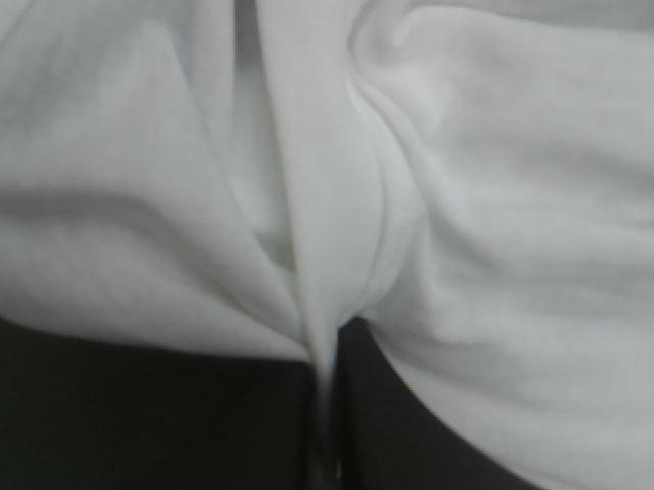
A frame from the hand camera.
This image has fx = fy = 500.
Work out how far pixel column 274, row 74 is from pixel column 470, row 237. (Unit: cm) Tell me briefly.

Close to 5.1cm.

What is the distance between pixel column 342, row 301 and pixel column 391, row 52, measured point to point? (Unit: cm) Tell me briefly.

Somewhere around 5.2cm.

Please tell me the depth of pixel column 274, row 74 as seen from the camera. (Unit: cm) Tell me briefly.

Maybe 9.6cm.

If I'm looking through this camera, how far away is pixel column 638, row 227? (Unit: cm) Tell me briefly.

Approximately 10.6cm.

How far does pixel column 470, row 237 lie from the point of view of this shot? (Unit: cm) Tell me briefly.

Roughly 10.4cm.

